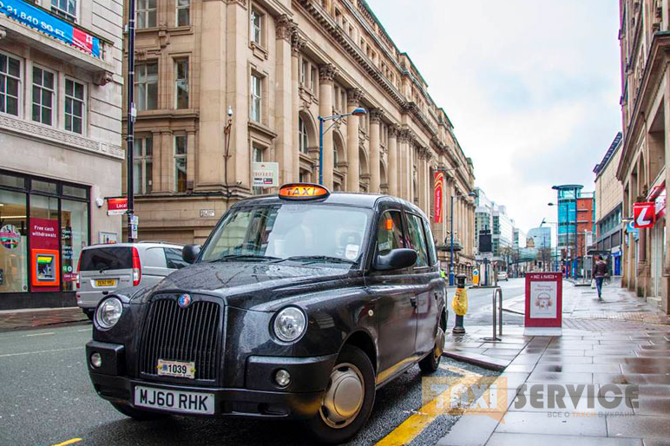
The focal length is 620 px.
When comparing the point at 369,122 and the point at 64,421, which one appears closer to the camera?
the point at 64,421

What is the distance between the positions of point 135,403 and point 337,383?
4.55 ft

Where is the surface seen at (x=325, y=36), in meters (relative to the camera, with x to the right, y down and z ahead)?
(-0.64, -13.12, 43.91)

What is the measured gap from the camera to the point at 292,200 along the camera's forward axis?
5805 mm

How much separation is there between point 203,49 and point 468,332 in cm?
2369

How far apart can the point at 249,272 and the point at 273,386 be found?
3.42 ft

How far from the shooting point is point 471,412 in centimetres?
548

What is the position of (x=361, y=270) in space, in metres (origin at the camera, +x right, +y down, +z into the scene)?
(0.22, 0.39, 5.18)

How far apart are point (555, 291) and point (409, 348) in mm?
6913

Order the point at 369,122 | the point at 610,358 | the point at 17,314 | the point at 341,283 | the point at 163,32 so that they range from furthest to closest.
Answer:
the point at 369,122 > the point at 163,32 > the point at 17,314 > the point at 610,358 > the point at 341,283

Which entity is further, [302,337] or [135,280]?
[135,280]

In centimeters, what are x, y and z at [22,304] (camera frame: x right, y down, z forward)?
(-993, 260, 1980)

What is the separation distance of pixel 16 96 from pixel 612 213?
6347 centimetres

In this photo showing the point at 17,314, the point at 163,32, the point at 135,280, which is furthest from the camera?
the point at 163,32

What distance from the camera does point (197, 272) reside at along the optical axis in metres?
4.88

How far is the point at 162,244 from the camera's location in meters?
15.9

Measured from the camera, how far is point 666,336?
37.2 ft

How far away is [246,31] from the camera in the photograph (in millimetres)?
32949

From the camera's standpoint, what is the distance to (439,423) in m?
5.25

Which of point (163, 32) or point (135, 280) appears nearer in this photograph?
point (135, 280)

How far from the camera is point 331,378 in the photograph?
14.4 feet

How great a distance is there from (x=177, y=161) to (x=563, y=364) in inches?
1066

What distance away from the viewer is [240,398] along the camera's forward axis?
13.2ft
